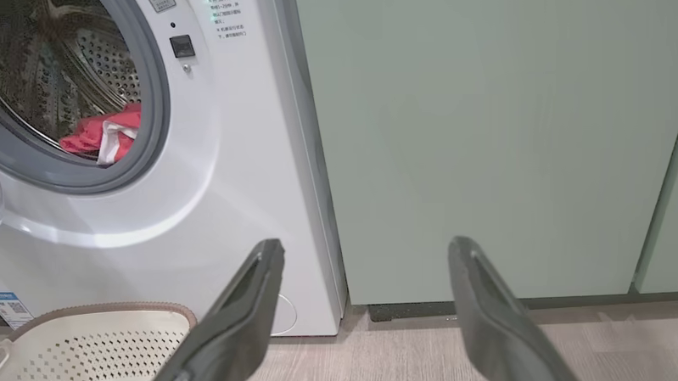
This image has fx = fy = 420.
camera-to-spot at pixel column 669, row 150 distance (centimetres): 48.8
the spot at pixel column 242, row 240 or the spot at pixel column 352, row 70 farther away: spot at pixel column 242, row 240
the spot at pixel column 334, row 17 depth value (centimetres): 45.8
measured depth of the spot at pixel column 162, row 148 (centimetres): 57.5
